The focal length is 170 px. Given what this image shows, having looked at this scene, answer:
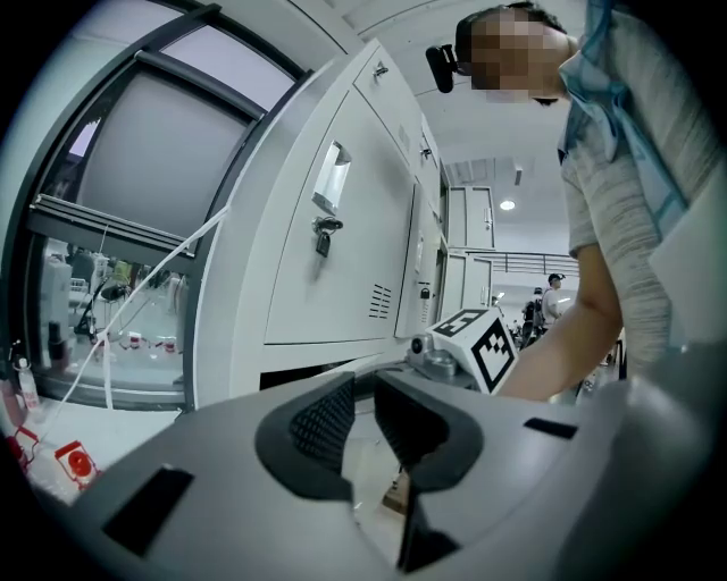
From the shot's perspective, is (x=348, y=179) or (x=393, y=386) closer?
(x=393, y=386)

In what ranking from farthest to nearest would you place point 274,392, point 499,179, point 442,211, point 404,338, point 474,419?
point 499,179 > point 442,211 > point 404,338 > point 274,392 > point 474,419

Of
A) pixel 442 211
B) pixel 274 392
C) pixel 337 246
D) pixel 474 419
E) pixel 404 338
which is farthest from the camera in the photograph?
pixel 442 211

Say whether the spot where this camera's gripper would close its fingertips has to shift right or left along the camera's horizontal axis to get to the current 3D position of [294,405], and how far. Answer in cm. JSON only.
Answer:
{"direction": "left", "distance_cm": 4.0}

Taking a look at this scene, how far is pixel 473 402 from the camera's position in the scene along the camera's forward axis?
0.061m

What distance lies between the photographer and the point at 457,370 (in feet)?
0.473

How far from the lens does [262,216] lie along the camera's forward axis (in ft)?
0.435

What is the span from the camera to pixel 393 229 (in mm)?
329

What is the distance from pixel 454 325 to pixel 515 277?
673.0 centimetres

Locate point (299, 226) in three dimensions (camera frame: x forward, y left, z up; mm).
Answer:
(165, 70, 70)

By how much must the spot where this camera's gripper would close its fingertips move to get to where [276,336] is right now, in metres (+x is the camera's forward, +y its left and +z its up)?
(0.045, 0.097, 0.011)

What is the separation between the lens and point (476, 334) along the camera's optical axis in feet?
0.448

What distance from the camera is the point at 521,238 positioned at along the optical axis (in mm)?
4461

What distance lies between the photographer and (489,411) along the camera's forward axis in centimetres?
5.3

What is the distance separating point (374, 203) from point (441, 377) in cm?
27.0

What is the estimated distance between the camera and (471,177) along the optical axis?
3.615m

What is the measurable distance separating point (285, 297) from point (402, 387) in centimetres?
13.5

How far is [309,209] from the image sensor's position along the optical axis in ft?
0.564

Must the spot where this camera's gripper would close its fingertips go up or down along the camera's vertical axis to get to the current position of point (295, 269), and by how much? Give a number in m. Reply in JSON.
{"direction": "up", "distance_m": 0.078}

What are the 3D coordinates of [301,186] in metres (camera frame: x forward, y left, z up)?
(0.159, 0.069, 0.114)

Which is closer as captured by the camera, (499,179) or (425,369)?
(425,369)

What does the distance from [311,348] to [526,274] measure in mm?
7034

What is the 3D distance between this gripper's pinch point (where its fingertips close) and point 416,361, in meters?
0.093

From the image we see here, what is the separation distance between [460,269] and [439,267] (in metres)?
0.112

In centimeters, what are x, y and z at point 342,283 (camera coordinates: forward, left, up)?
(22.6, 3.2, 1.4)

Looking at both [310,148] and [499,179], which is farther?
[499,179]

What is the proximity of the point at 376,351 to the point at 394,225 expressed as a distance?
0.253m
